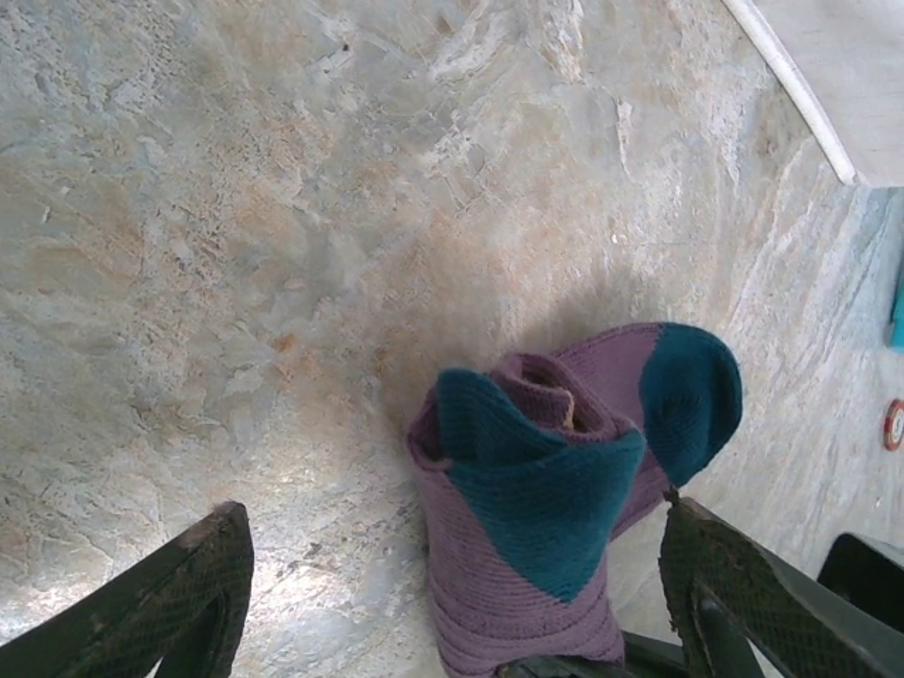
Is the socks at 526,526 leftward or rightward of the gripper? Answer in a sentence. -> To reach the socks at 526,526, the hand has to go right.
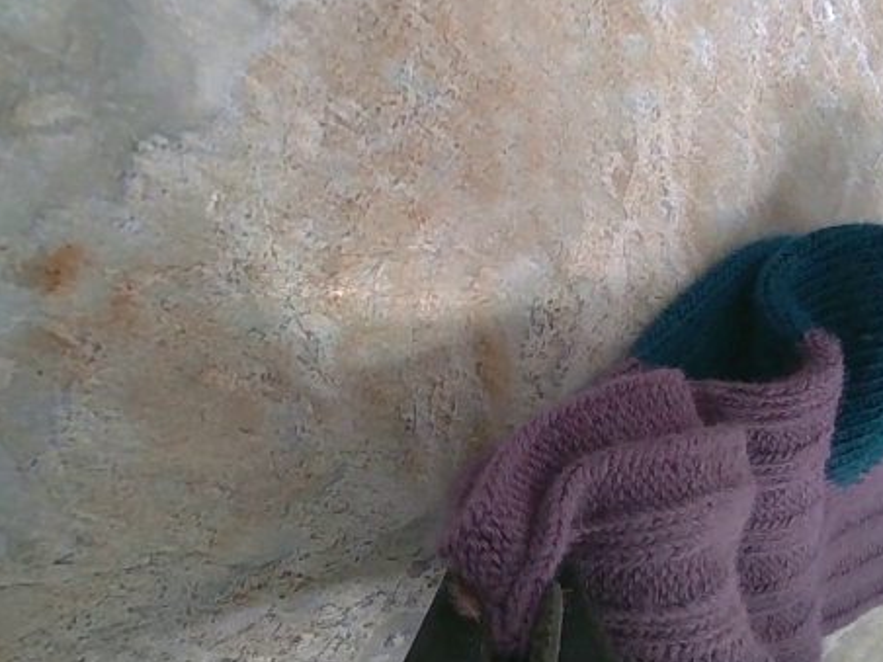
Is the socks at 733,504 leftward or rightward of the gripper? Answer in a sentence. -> To reach the socks at 733,504, the hand has to go right.
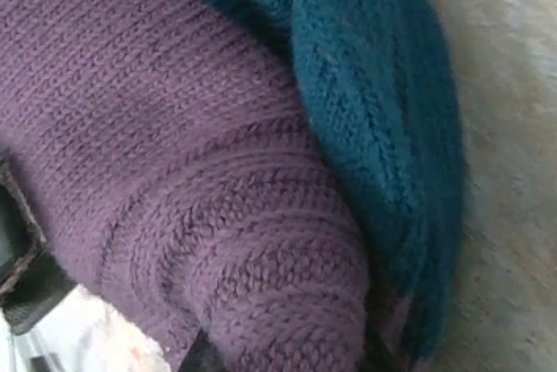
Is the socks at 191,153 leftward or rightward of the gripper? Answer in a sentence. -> To reach the socks at 191,153, the hand has to go left.
